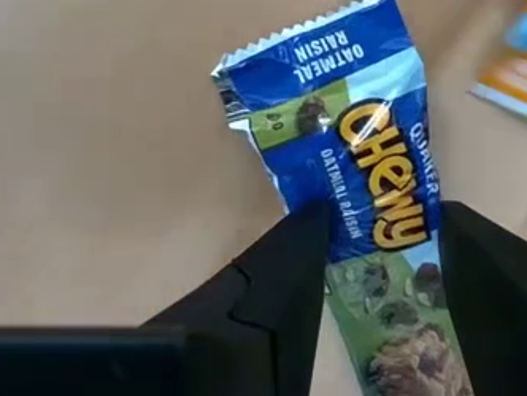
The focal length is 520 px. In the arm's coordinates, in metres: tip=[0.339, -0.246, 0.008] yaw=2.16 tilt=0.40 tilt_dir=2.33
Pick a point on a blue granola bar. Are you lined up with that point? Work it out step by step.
Blue granola bar: at (337, 120)
Going straight down, the gripper lands at: (389, 227)
Offset right in the picture ~ -0.013 m
Offset up in the picture ~ 0.026 m
Picture right, in the arm's axes = (cos(yaw), sin(yaw)) = (cos(2.16), sin(2.16)) = (-0.556, 0.831)
Picture up, in the arm's axes = (-sin(yaw), cos(yaw)) = (-0.831, -0.556)
Move = offset right * picture right + offset up * picture up = -0.013 * (-0.556, 0.831) + 0.026 * (-0.831, -0.556) = (-0.014, -0.025) m
New position = tip + move = (0.339, -0.246) + (-0.014, -0.025) = (0.325, -0.271) m
Distance to move = sqrt((-0.014)**2 + (-0.025)**2) = 0.029 m
Lined up (within 0.02 m)? 0.029 >= 0.02, so no
